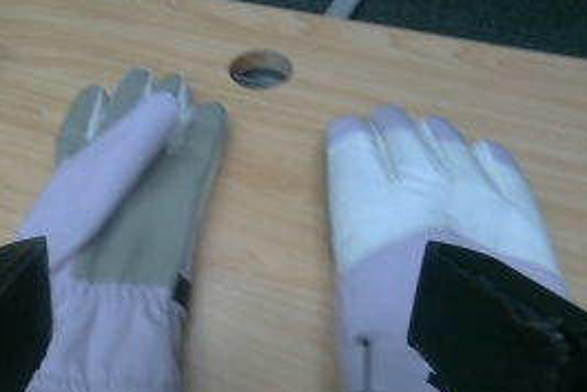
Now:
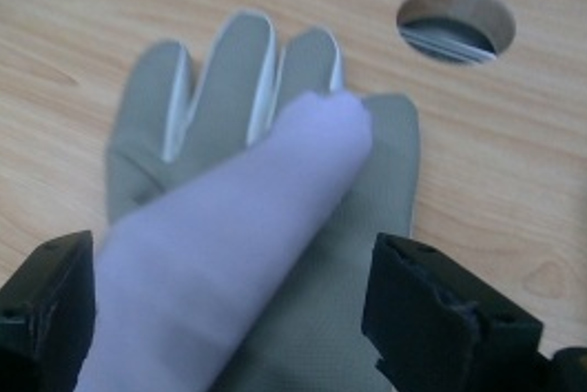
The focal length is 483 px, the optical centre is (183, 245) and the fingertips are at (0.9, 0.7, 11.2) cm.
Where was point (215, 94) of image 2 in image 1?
[117, 107]
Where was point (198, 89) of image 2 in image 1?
[108, 106]
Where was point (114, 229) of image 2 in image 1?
[56, 171]
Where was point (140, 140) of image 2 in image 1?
[74, 131]
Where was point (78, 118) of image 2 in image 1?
[42, 130]
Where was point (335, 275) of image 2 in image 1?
[171, 182]
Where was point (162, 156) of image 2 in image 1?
[86, 137]
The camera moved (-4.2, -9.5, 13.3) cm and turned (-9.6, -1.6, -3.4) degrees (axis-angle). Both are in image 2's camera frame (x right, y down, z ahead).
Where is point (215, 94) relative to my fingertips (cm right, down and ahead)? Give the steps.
Match in image 1: (117, 107)
Lens distortion: small
Without the rotation = (117, 107) rotated by (9.6, 1.6, 3.4) degrees = (138, 11)
Disparity in y = 11 - 94 = -83 px
Pixels from centre = 11 - 245 = -234 px
Depth = (focal length * move down - pixels from centre * move ahead) / disparity = (483 * (-9.5) - (-234) * 13.3) / (-83) = (-4588.5 - (-3112.2)) / (-83) = -1476.3 / (-83) = 17.8 cm
Right of the camera = (x - centre x) * depth / focal length = (215 - 183) * 17.8 / 483 = 1.2 cm
Down from the camera = (y - centre y) * depth / focal length = (94 - 245) * 17.8 / 483 = -5.6 cm
From the fingertips = (right, down, depth) - fingertips = (1.2, -5.6, 17.8) - (0.9, 0.7, 11.2) = (0.3, -6.3, 6.6) cm
Between the fingers? no
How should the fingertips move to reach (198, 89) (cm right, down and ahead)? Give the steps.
Match in image 1: (108, 106)
Lens distortion: small
Without the rotation = (108, 106) rotated by (9.6, 1.6, 3.4) degrees = (129, 10)
Disparity in y = 10 - 89 = -79 px
Pixels from centre = 10 - 245 = -235 px
Depth = (focal length * move down - pixels from centre * move ahead) / disparity = (483 * (-9.5) - (-235) * 13.3) / (-79) = (-4588.5 - (-3125.5)) / (-79) = -1463 / (-79) = 18.5 cm
Right of the camera = (x - centre x) * depth / focal length = (198 - 183) * 18.5 / 483 = 0.6 cm
Down from the camera = (y - centre y) * depth / focal length = (89 - 245) * 18.5 / 483 = -6.0 cm
From the fingertips = (right, down, depth) - fingertips = (0.6, -6.0, 18.5) - (0.9, 0.7, 11.2) = (-0.3, -6.7, 7.3) cm
Between the fingers? no
